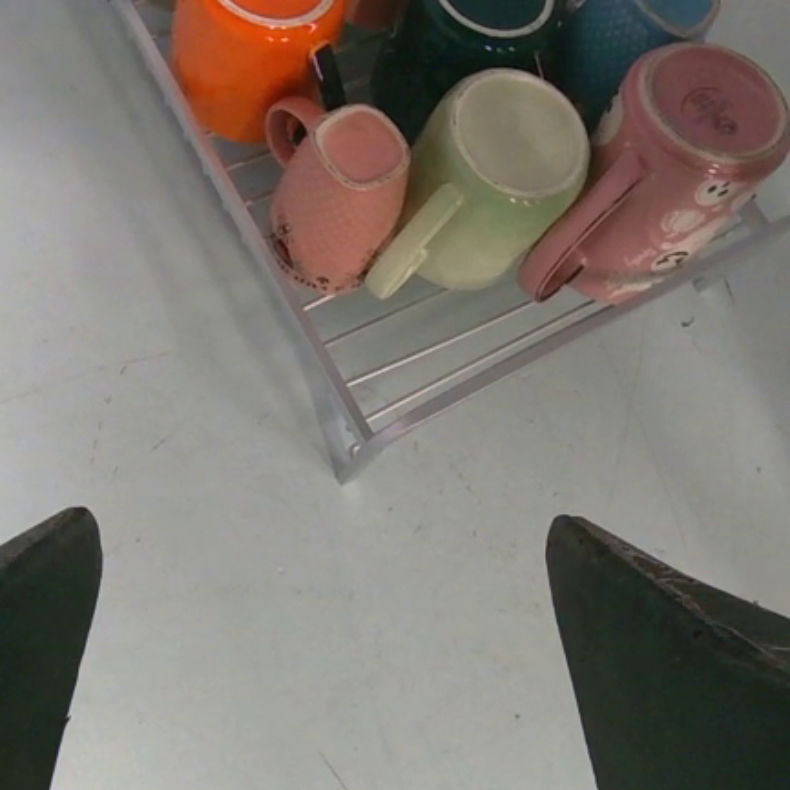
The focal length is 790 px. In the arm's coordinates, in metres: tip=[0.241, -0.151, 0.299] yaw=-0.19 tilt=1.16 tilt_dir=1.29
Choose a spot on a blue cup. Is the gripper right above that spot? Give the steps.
Blue cup: pixel (593, 46)
Going straight down, the gripper lands at: (216, 616)
Error right in the picture ≈ 0.188 m
Error up in the picture ≈ 0.298 m
Picture right, in the arm's axes = (cos(yaw), sin(yaw)) = (cos(-0.19), sin(-0.19)) = (0.982, -0.189)
Picture up, in the arm's axes = (-sin(yaw), cos(yaw)) = (0.189, 0.982)
Move = error right × picture right + error up × picture up = 0.188 × (0.982, -0.189) + 0.298 × (0.189, 0.982) = (0.241, 0.257) m
Target = tip + move = (0.241, -0.151) + (0.241, 0.257) = (0.482, 0.106) m
Length of the move = √(0.241² + 0.257²) = 0.352 m
Lined up (within 0.02 m)? 0.352 ≥ 0.02, so no
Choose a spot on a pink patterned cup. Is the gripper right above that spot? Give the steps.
Pink patterned cup: pixel (336, 208)
Going straight down, the gripper lands at: (216, 616)
Error right in the picture ≈ 0.044 m
Error up in the picture ≈ 0.181 m
Picture right, in the arm's axes = (cos(yaw), sin(yaw)) = (cos(-0.19), sin(-0.19)) = (0.982, -0.189)
Picture up, in the arm's axes = (-sin(yaw), cos(yaw)) = (0.189, 0.982)
Move = error right × picture right + error up × picture up = 0.044 × (0.982, -0.189) + 0.181 × (0.189, 0.982) = (0.077, 0.169) m
Target = tip + move = (0.241, -0.151) + (0.077, 0.169) = (0.318, 0.018) m
Length of the move = √(0.077² + 0.169²) = 0.186 m
Lined up (within 0.02 m)? 0.186 ≥ 0.02, so no
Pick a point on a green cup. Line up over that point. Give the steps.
Green cup: pixel (502, 150)
Going straight down, the gripper lands at: (216, 616)
Error right in the picture ≈ 0.122 m
Error up in the picture ≈ 0.213 m
Picture right, in the arm's axes = (cos(yaw), sin(yaw)) = (cos(-0.19), sin(-0.19)) = (0.982, -0.189)
Picture up, in the arm's axes = (-sin(yaw), cos(yaw)) = (0.189, 0.982)
Move = error right × picture right + error up × picture up = 0.122 × (0.982, -0.189) + 0.213 × (0.189, 0.982) = (0.160, 0.186) m
Target = tip + move = (0.241, -0.151) + (0.160, 0.186) = (0.401, 0.035) m
Length of the move = √(0.160² + 0.186²) = 0.245 m
Lined up before the move (within 0.02 m)? 0.245 ≥ 0.02, so no
